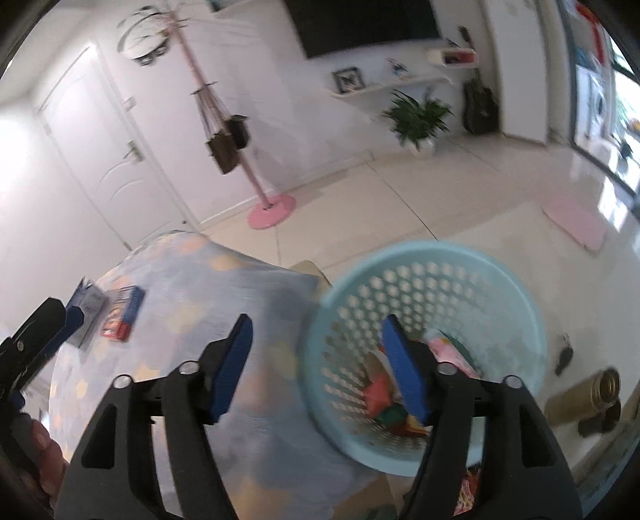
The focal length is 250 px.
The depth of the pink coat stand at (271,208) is 1.76 metres.
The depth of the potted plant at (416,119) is 1.33 metres.
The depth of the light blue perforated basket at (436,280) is 0.32 metres.
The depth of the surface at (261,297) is 0.24 metres.
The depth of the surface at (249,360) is 0.19 metres.
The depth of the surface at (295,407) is 0.18 metres.
